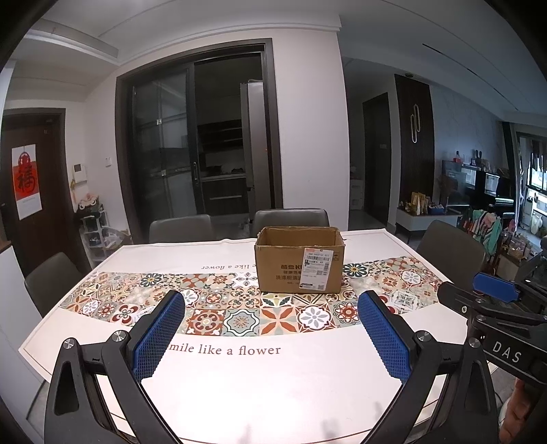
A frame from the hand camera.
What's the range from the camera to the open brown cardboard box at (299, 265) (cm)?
52.8 cm
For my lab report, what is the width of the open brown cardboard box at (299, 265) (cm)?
22.6 cm
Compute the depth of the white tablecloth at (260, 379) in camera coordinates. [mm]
322 mm
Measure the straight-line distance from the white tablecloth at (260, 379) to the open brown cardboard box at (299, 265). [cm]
29.5 cm
